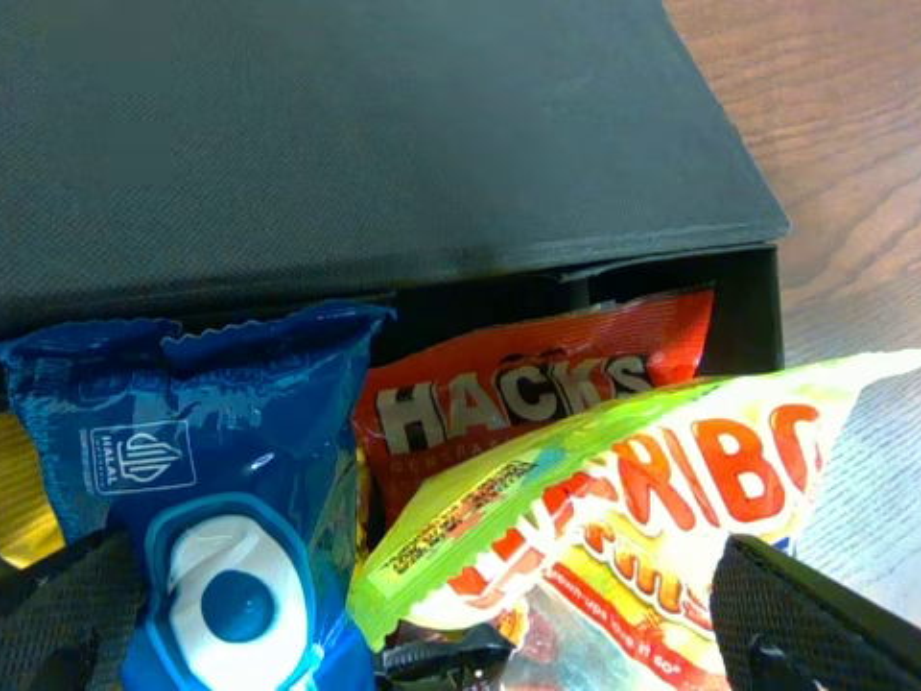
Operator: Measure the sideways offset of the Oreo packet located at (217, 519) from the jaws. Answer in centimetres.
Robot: left 2.8
